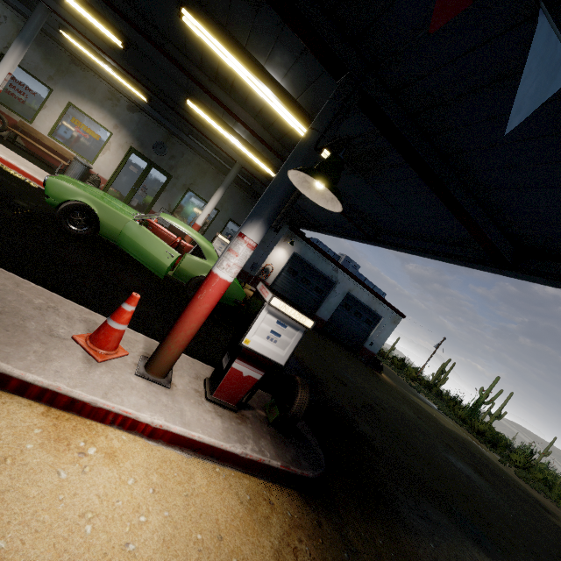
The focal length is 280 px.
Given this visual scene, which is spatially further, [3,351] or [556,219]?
[556,219]

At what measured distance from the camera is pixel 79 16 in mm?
7203

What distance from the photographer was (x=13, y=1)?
31.7 ft

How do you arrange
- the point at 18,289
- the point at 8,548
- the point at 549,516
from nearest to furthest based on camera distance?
the point at 8,548, the point at 18,289, the point at 549,516

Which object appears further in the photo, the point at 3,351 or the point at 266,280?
the point at 266,280

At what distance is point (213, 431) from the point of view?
2.98 metres

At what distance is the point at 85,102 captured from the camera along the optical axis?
1107 centimetres

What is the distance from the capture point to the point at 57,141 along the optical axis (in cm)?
1110

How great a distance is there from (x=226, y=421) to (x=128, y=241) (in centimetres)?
472

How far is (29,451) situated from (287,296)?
1518 cm

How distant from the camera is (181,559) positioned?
1.90 meters

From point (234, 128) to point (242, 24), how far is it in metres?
3.91

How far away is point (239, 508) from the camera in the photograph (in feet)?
8.49

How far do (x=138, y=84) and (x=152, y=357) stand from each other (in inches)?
415

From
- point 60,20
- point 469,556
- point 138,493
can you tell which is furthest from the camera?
point 60,20

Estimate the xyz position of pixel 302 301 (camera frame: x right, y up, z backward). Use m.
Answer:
(1.38, -1.27, -17.30)

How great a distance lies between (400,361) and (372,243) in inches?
1598

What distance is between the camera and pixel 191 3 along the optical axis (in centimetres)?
377

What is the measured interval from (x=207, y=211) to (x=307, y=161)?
737 cm

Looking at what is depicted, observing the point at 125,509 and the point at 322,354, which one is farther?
the point at 322,354

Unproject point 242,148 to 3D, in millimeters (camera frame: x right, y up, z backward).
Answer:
(-1058, 3660, -7781)

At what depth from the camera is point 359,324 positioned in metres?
19.0

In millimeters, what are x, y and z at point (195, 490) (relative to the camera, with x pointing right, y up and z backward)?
(-744, -1848, -2469)
